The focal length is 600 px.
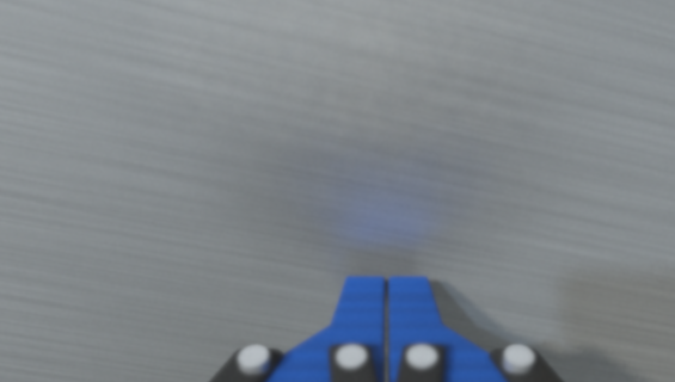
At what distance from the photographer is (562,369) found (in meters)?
0.132

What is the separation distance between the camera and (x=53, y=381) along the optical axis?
14.2 centimetres

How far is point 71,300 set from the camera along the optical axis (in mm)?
129

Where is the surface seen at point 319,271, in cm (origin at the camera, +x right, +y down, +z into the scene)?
(-0.3, 1.6, 12.1)

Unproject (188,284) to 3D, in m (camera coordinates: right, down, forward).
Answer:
(-0.030, 0.019, 0.125)

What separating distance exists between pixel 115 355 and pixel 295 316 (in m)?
0.042

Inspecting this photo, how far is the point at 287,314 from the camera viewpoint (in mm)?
127

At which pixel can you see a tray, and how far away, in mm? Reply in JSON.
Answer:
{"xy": [387, 130], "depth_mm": 104}

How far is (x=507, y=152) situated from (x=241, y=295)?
61mm

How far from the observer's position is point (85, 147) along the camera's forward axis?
10.9 cm

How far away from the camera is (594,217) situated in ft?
0.361

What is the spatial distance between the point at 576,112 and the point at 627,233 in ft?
0.096

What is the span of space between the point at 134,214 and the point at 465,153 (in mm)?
63

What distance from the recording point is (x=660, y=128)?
10.0cm

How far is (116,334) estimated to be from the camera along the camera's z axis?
0.133 metres
